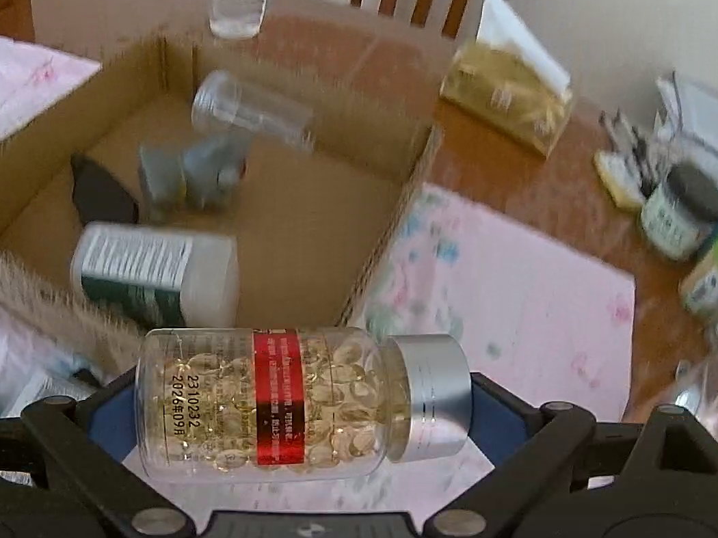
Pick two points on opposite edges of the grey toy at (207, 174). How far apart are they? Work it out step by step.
True size ≈ 6.8 cm
Edges: (141, 186), (245, 168)
Size in pixels = sqrt((245 - 141)^2 + (186 - 168)^2) = 106 px
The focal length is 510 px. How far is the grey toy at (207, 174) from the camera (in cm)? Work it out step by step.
Depth = focal length * true size / size in pixels = 510 * 6.8 / 106 = 32.7 cm
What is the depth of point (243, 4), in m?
0.501
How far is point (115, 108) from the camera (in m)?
0.383
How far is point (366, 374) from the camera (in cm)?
12.1
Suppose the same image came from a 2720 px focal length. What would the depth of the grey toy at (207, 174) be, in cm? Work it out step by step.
Depth = focal length * true size / size in pixels = 2720 * 6.8 / 106 = 174.5 cm
